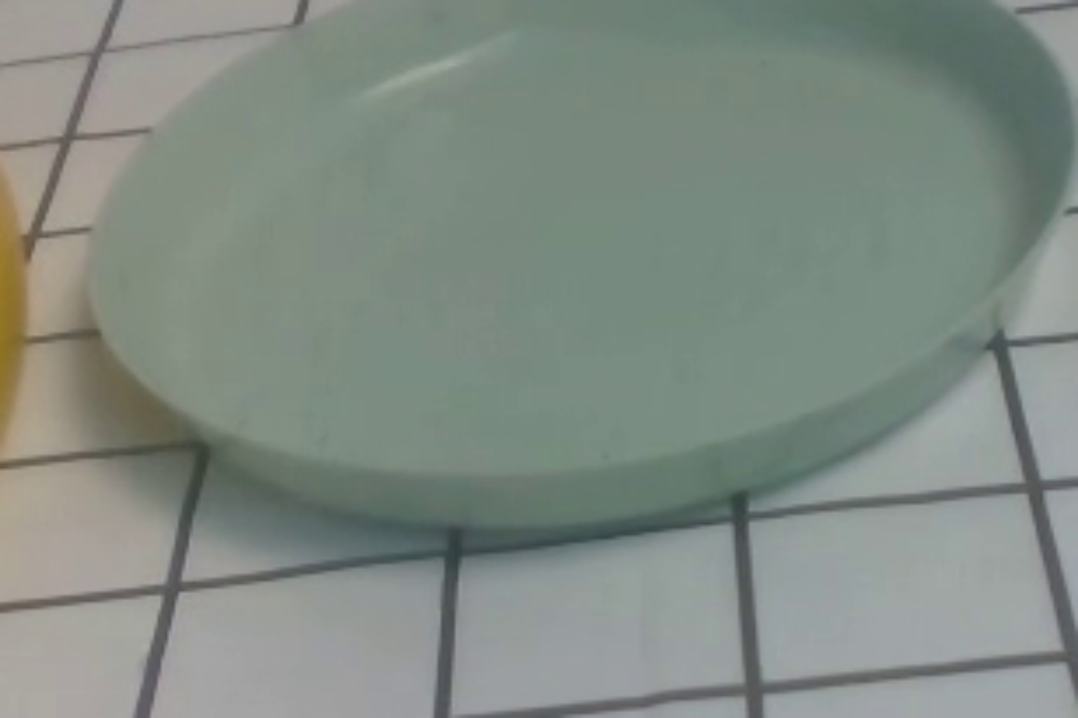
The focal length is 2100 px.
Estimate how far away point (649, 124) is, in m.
0.415
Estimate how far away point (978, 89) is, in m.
0.397
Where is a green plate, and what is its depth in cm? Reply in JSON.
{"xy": [610, 229], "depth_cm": 38.9}
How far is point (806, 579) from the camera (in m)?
0.319
